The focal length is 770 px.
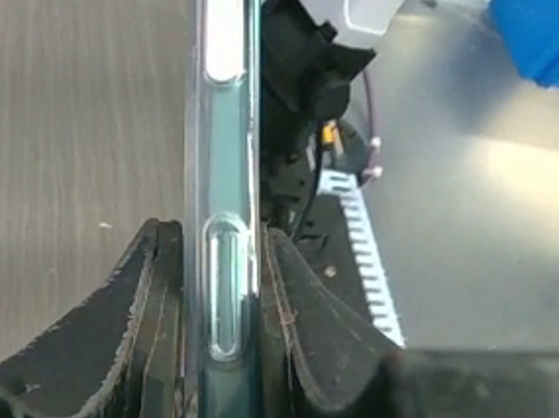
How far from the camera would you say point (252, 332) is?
0.333ft

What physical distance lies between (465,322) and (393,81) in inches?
10.54

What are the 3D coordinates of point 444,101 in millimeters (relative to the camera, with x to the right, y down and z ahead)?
(168, -111, 797)

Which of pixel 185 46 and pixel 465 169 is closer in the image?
pixel 185 46

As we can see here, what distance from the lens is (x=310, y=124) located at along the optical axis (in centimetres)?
58.0

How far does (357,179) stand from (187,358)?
22.97 inches

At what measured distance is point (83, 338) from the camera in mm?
90

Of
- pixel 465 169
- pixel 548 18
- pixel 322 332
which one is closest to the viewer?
pixel 322 332

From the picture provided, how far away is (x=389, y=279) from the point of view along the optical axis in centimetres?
62.6

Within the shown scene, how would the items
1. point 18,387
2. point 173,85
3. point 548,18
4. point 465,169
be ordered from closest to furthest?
point 18,387
point 173,85
point 465,169
point 548,18

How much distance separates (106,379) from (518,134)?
793 mm

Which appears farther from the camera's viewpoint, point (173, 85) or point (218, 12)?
point (173, 85)

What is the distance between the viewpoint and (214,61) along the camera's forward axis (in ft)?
0.37

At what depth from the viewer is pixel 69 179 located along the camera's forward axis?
0.55 m

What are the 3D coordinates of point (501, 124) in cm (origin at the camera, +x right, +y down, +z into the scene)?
(23.0, -8.9, 81.4)

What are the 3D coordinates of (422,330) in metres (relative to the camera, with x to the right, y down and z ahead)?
(0.109, 0.093, 0.610)

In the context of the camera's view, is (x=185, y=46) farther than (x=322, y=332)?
Yes

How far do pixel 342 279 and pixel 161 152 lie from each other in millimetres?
171

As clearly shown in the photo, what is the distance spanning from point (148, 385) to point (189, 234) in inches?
1.21

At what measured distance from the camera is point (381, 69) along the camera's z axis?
78.6cm

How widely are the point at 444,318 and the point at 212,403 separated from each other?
548 millimetres

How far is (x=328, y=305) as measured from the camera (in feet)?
0.33

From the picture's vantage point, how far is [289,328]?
9.4cm
